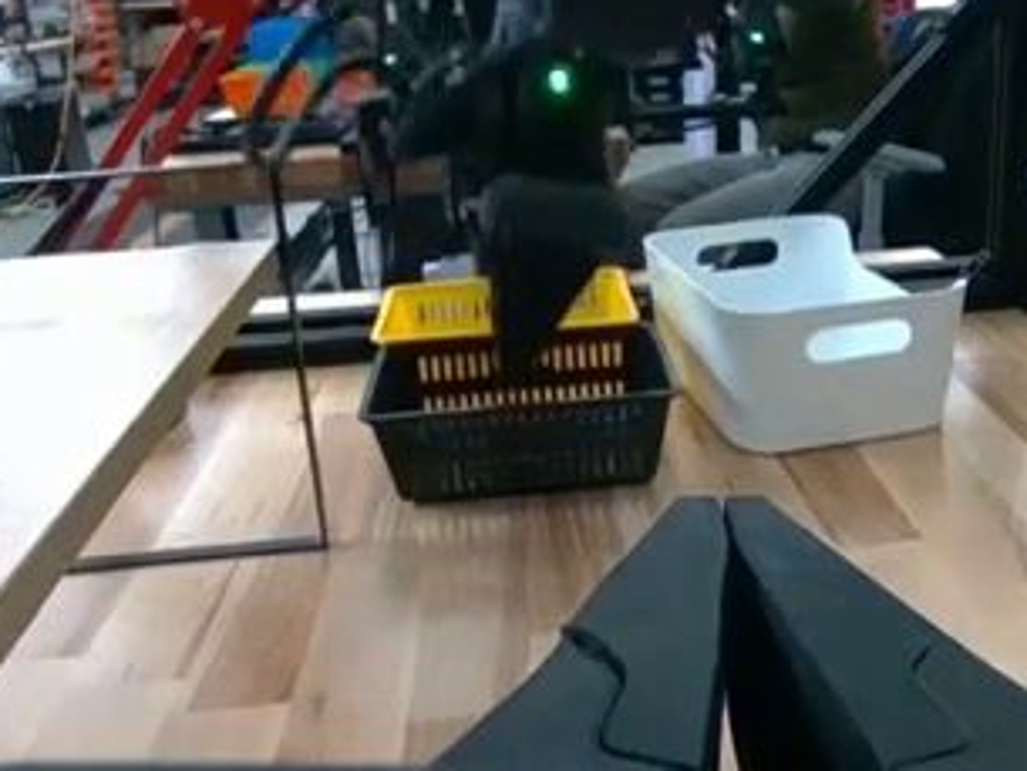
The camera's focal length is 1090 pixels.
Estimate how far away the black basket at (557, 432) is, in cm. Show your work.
Physical span ≈ 14.5 cm
Edge pixels: (372, 426), (668, 403)
Span in the image = √((668 - 372)² + (426 - 403)²) = 297 px
Distance = focal length · physical span / span in the image = 1090 · 14.5 / 297 = 53.2 cm
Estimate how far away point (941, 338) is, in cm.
57.6
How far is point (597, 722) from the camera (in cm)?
6.3
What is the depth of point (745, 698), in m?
0.088
